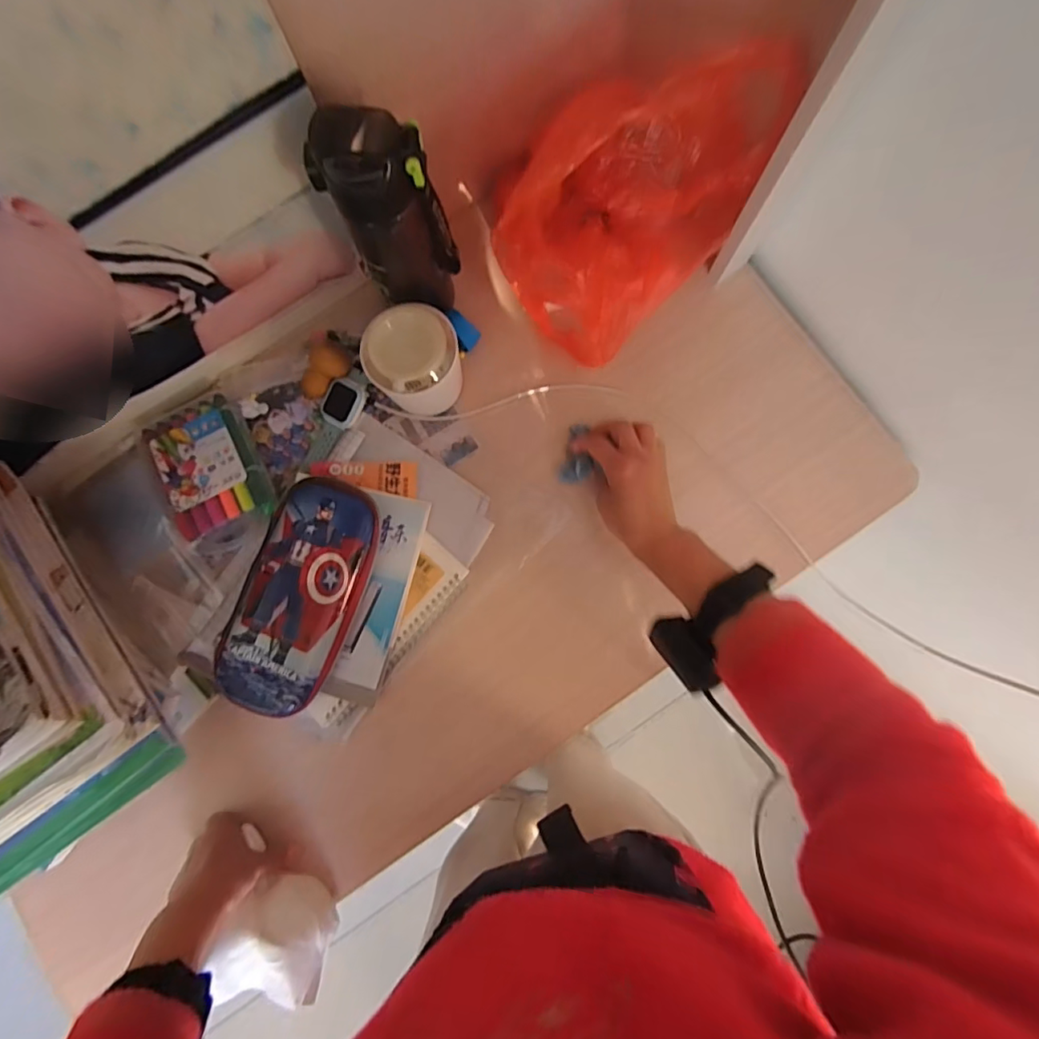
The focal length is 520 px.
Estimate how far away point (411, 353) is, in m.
0.48
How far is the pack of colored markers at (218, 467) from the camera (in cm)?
54.1
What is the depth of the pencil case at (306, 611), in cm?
50.6
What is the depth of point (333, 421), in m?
0.54
